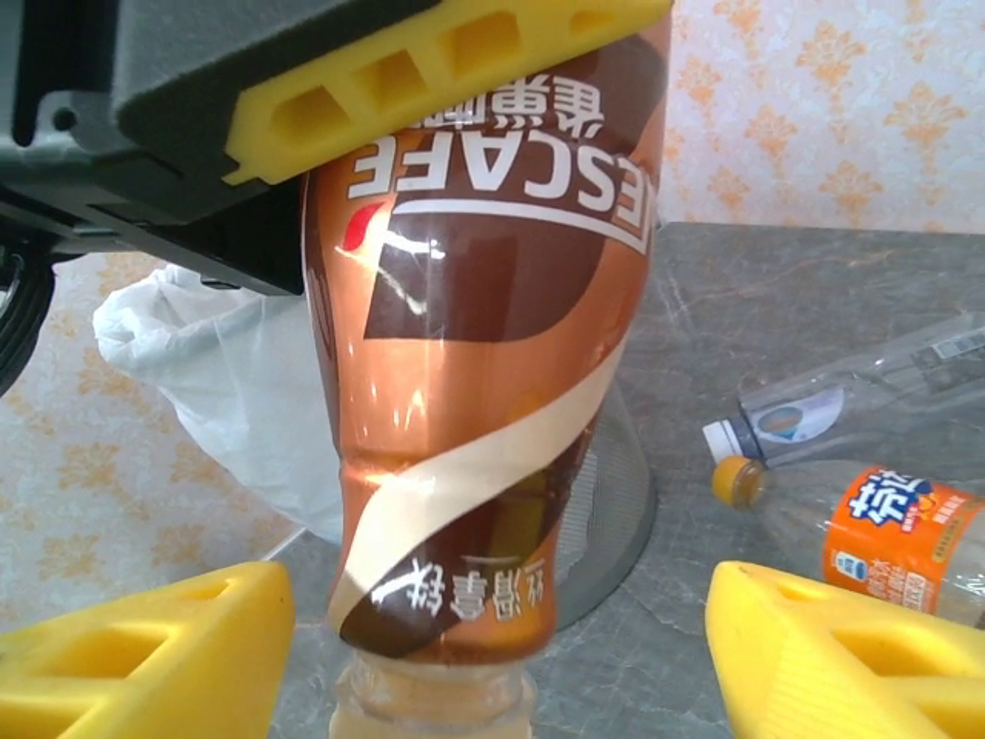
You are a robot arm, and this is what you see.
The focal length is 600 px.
Which way the orange-labelled bottle at column 901, row 531 moves to reach the crushed brown-labelled bottle at column 479, row 387, left or right in the image: left.
Along the image's vertical axis, the crushed brown-labelled bottle at column 479, row 387 is displaced from the orange-labelled bottle at column 901, row 531 in this direction: up.
In distance from the camera, the orange-labelled bottle at column 901, row 531 compared with the crushed brown-labelled bottle at column 479, row 387 is farther.
